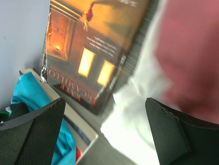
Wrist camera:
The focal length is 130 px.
To line the gripper up with the orange cover seen at (92, 48), it needs to move 0.8 inches to the left.
The approach-axis offset between the TCP and the pink shirt seen at (191, 55) is 0.9 inches.
Measured at the fingertips, my distance to the white cloth seen at (137, 117) is 1.6 inches.
In the photo, the pink shirt seen at (191, 55) is found to the right of the gripper.
Along where the gripper points, the separation between its tips and the orange cover seen at (92, 48) is 3.2 inches.
The approach depth from the fingertips to the teal cloth seen at (27, 99) is about 2.1 inches.
